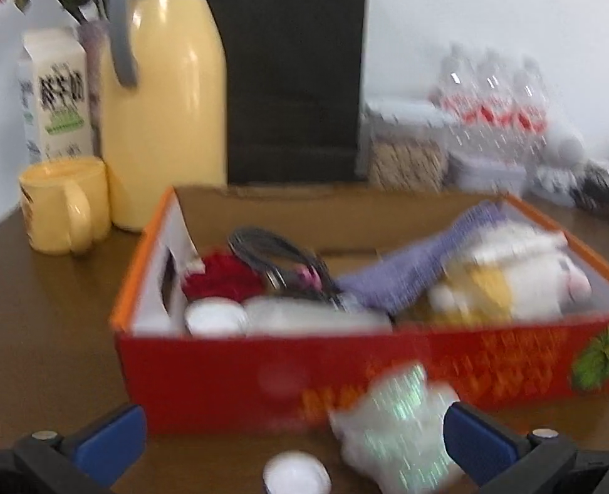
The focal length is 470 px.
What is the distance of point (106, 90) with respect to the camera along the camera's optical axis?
43.4 cm

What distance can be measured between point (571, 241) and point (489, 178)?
0.29 m

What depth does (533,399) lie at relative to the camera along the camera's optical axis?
0.846ft

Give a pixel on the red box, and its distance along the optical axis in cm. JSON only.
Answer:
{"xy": [361, 368], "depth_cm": 22.1}

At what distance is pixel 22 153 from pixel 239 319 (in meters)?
0.61

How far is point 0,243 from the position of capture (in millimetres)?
450

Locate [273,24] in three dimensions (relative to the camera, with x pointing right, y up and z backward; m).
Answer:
(-0.038, 0.285, -0.547)

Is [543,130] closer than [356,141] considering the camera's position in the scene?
No

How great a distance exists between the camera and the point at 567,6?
0.63m

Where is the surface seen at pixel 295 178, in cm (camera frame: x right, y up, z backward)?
(-1.2, 9.1, -61.9)

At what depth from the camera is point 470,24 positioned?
64.9 cm

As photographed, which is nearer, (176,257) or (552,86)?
(176,257)

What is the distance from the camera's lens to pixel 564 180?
711mm

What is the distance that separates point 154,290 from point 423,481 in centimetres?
18.8

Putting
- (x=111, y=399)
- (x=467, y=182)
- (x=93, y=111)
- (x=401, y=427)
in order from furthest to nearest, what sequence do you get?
1. (x=467, y=182)
2. (x=93, y=111)
3. (x=111, y=399)
4. (x=401, y=427)

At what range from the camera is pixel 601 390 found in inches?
10.56

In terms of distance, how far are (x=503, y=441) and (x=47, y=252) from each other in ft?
1.51

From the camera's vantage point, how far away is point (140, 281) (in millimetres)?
249
